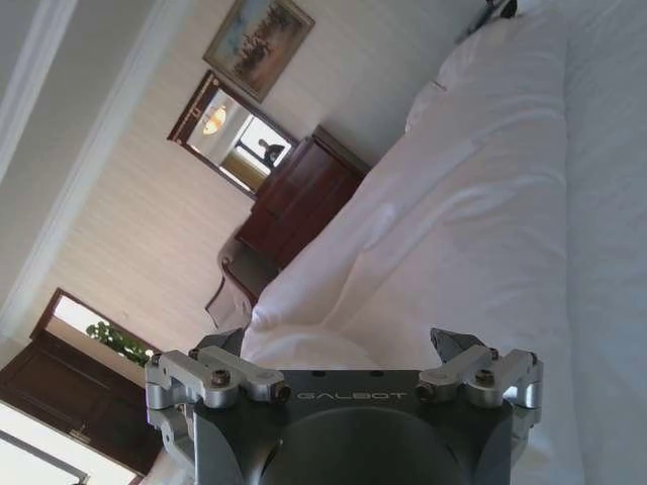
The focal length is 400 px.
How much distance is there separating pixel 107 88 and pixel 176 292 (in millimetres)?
2174

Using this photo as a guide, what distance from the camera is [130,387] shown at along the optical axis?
16.787 feet

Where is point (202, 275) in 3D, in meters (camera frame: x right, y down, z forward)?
(-1.276, 0.328, 4.332)

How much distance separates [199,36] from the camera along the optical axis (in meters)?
3.335

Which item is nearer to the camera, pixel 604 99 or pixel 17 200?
pixel 604 99

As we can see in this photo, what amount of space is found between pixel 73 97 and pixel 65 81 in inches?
9.59

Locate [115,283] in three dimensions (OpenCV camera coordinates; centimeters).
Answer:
(-230.4, 43.0, 445.9)

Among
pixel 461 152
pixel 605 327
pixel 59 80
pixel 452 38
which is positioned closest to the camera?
pixel 605 327

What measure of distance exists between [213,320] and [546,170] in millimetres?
4295

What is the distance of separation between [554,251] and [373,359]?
0.277m

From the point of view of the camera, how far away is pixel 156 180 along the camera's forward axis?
153.85 inches

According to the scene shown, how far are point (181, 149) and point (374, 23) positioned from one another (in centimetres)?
204.9

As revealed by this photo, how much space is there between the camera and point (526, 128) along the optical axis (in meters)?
0.631

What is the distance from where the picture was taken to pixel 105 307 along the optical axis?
181.34 inches

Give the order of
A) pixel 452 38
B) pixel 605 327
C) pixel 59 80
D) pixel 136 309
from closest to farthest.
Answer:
pixel 605 327 → pixel 59 80 → pixel 452 38 → pixel 136 309

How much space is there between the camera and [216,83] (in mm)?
3428

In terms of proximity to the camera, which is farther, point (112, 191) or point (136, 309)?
point (136, 309)

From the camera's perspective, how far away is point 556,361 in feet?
1.378

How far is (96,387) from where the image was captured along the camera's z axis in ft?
15.963

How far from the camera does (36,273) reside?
4.438m

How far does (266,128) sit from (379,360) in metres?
3.365

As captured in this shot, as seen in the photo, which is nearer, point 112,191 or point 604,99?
point 604,99

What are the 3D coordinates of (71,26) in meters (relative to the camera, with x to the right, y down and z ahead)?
(-1.590, -1.404, 2.515)
